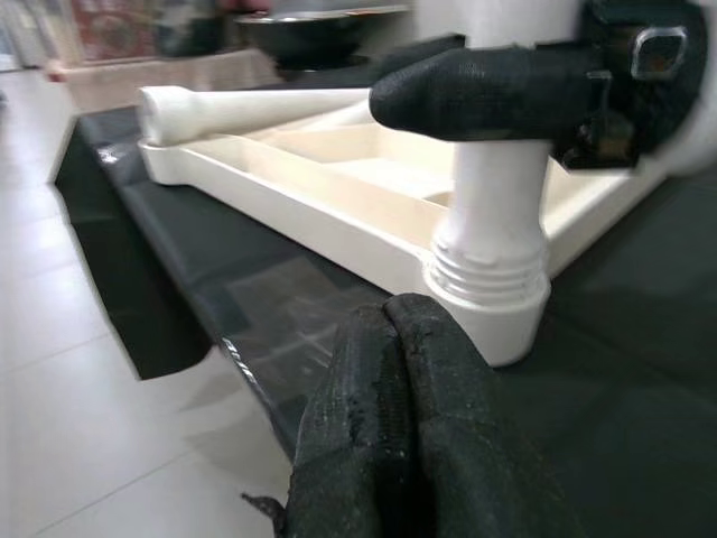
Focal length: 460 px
So which is further, the corner socket located at x=490, y=296 or the spot at pixel x=474, y=45? Format: JSON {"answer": "corner socket located at x=490, y=296"}
What's the range from the camera to the spot at pixel x=306, y=350? Give it in mm. Format: JSON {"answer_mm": 213}
what is distance of the spot at pixel x=658, y=370 to the camera
Give it in mm. Format: JSON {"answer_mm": 191}
